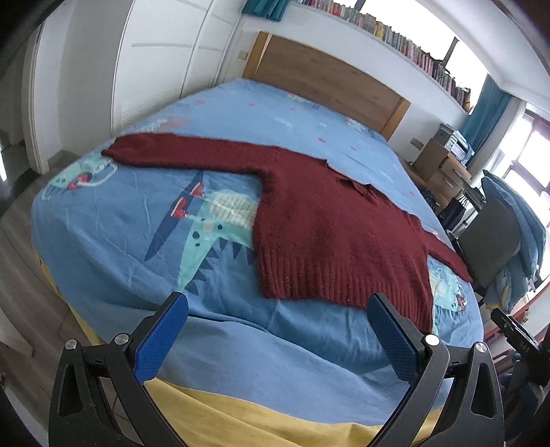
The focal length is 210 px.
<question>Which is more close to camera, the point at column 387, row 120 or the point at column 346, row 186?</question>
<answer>The point at column 346, row 186.</answer>
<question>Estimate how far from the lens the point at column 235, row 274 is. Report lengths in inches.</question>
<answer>Around 12.9 inches.</answer>
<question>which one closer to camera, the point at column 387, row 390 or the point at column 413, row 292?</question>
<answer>The point at column 387, row 390.</answer>
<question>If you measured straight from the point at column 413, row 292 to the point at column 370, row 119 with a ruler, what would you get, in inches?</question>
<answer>Around 71.3 inches.</answer>
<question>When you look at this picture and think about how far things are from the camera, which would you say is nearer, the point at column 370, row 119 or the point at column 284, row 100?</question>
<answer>The point at column 284, row 100.</answer>
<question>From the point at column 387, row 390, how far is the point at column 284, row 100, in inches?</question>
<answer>Around 56.3 inches.</answer>
